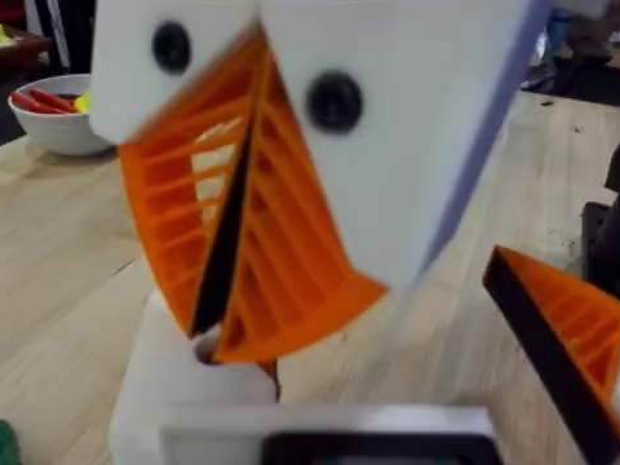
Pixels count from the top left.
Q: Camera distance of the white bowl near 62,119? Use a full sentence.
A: In camera coordinates, the white bowl near 62,119 has a depth of 52.4 centimetres.
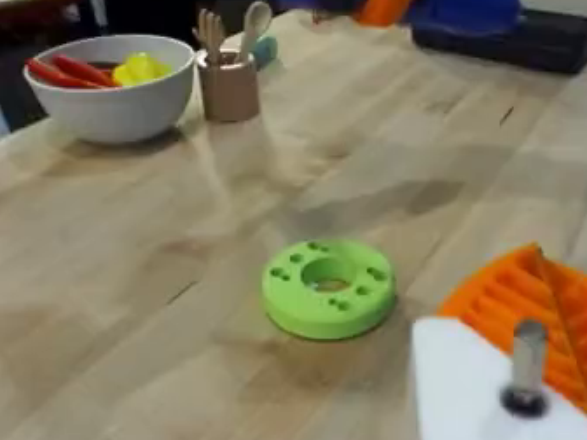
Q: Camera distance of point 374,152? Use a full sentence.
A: In camera coordinates, point 374,152 has a depth of 60.8 centimetres.
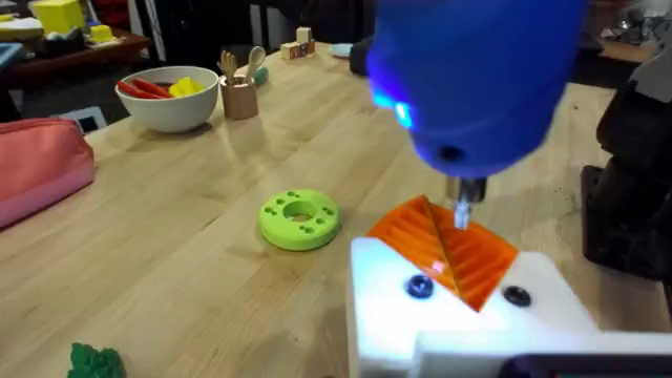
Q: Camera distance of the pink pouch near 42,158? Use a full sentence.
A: In camera coordinates, the pink pouch near 42,158 has a depth of 44.6 centimetres.
